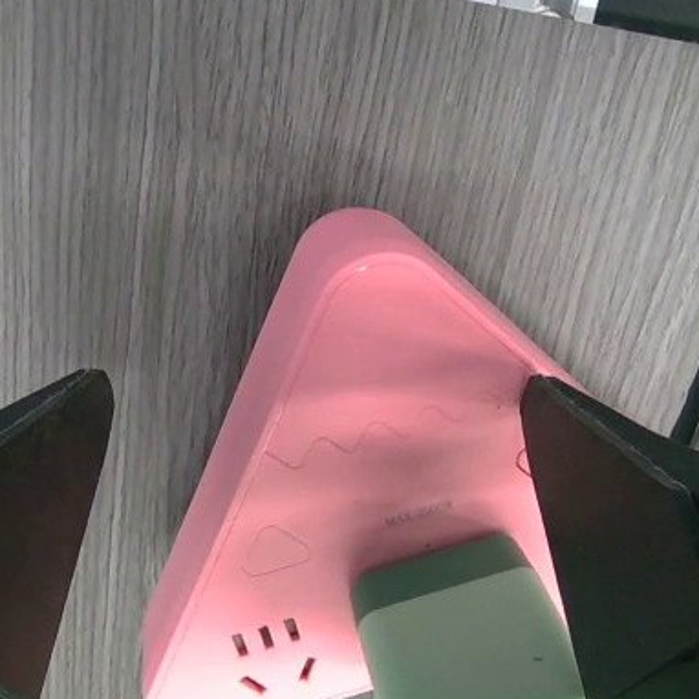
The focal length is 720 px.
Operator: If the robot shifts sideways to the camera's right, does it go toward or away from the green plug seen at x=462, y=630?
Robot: toward
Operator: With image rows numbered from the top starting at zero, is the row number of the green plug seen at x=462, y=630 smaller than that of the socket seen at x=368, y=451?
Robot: no
